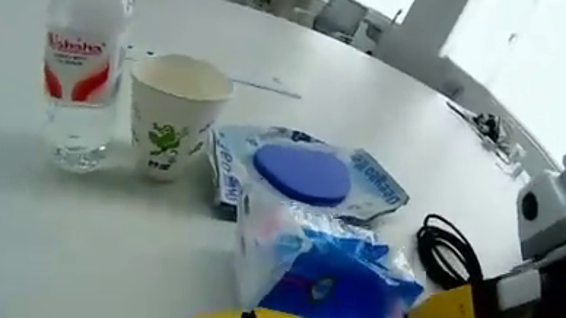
### Give a pixel on a blue plastic packet, and its distance along the optical axis in mm.
(333, 295), 156mm

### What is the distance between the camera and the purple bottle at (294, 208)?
I don't see any purple bottle in this image.

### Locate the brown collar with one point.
The camera can't see the brown collar from here.

### Along whichever side is longest, how long is the paper cup?
90mm

